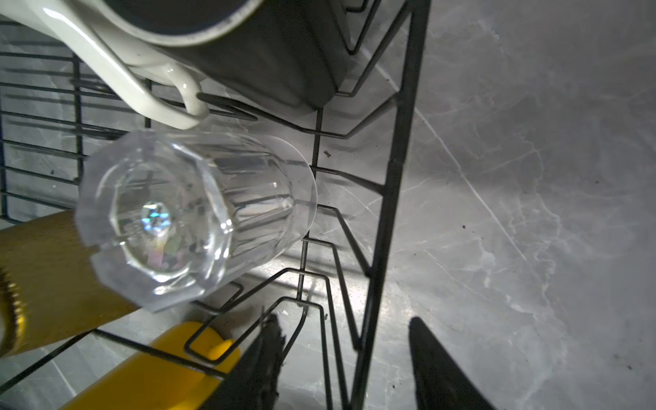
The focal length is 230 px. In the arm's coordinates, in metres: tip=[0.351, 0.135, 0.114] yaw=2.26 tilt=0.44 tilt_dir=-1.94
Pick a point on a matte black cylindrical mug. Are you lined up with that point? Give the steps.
Matte black cylindrical mug: at (270, 47)
Going straight down, the gripper lands at: (367, 252)
Offset right in the picture ≈ -0.023 m
Offset up in the picture ≈ 0.101 m
Picture right, in the arm's axes = (cos(yaw), sin(yaw)) = (cos(2.26), sin(2.26)) = (-0.636, 0.772)
Picture up, in the arm's axes = (-sin(yaw), cos(yaw)) = (-0.772, -0.636)
Move = offset right × picture right + offset up × picture up = -0.023 × (-0.636, 0.772) + 0.101 × (-0.772, -0.636) = (-0.063, -0.082) m
Goal = tip + move = (0.351, 0.135) + (-0.063, -0.082) = (0.288, 0.053) m
Length of the move = √((-0.063)² + (-0.082)²) = 0.103 m
Lined up (within 0.02 m)? 0.103 ≥ 0.02, so no
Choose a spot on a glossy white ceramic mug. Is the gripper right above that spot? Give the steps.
Glossy white ceramic mug: at (117, 54)
Going straight down, the gripper lands at: (367, 252)
Offset right in the picture ≈ -0.111 m
Offset up in the picture ≈ 0.112 m
Picture right, in the arm's axes = (cos(yaw), sin(yaw)) = (cos(2.26), sin(2.26)) = (-0.636, 0.772)
Picture up, in the arm's axes = (-sin(yaw), cos(yaw)) = (-0.772, -0.636)
Move = offset right × picture right + offset up × picture up = -0.111 × (-0.636, 0.772) + 0.112 × (-0.772, -0.636) = (-0.016, -0.157) m
Goal = tip + move = (0.351, 0.135) + (-0.016, -0.157) = (0.335, -0.022) m
Length of the move = √((-0.016)² + (-0.157)²) = 0.158 m
Lined up (within 0.02 m)? 0.158 ≥ 0.02, so no
